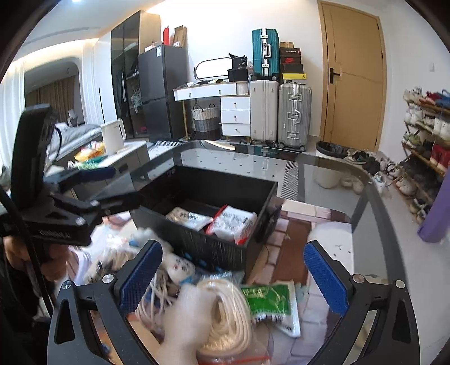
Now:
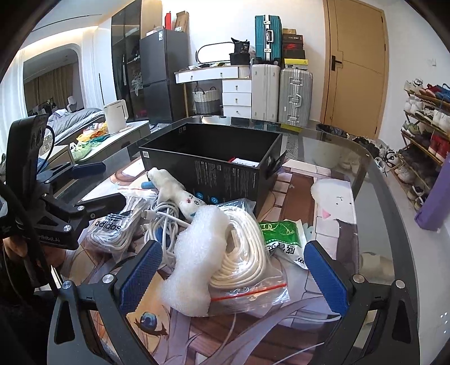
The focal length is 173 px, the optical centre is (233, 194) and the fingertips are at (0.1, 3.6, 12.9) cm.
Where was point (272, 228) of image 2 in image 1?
[262, 293]
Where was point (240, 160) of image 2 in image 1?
[232, 210]
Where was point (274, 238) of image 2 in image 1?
[262, 308]
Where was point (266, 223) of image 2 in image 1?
[256, 288]
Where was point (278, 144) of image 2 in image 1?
[273, 194]
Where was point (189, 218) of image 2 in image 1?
[177, 283]
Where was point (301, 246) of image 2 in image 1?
[291, 312]
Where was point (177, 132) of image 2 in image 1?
[165, 177]
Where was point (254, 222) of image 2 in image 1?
[242, 296]
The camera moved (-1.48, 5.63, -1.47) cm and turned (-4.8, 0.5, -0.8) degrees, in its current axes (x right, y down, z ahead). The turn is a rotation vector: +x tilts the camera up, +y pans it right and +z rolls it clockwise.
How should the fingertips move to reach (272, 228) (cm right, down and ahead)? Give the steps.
Same point in image 1: (262, 293)
Lens distortion: too large to triangulate
Estimated depth ≈ 18.3 cm
Right of the camera = (x - centre x) · depth / focal length = (272 - 233) · 18.3 / 173 = 4.1 cm
Down from the camera = (y - centre y) · depth / focal length = (228 - 194) · 18.3 / 173 = 3.6 cm
Offset = (right, down, depth) - fingertips = (4.1, 3.6, 18.3) - (0.1, 3.6, 12.9) = (4.0, 0.0, 5.4) cm
Between the fingers? no
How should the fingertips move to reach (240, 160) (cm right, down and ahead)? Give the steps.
Same point in image 1: (232, 210)
Lens distortion: small
Without the rotation = (232, 210) rotated by (4.8, -0.5, 0.8) degrees = (230, 195)
Shift in y = 195 - 160 = 35 px
Pixels from centre = 195 - 194 = 1 px
Depth = (focal length · move down - pixels from centre · move ahead) / shift = (173 · 5.63 - 1 · (-1.47)) / 35 = (973.99 - (-1.47)) / 35 = 975.46 / 35 = 27.9 cm
Right of the camera = (x - centre x) · depth / focal length = (240 - 233) · 27.9 / 173 = 1.1 cm
Down from the camera = (y - centre y) · depth / focal length = (160 - 194) · 27.9 / 173 = -5.5 cm
Offset = (right, down, depth) - fingertips = (1.1, -5.5, 27.9) - (0.1, 3.6, 12.9) = (1.0, -9.1, 15.0) cm
Between the fingers? no
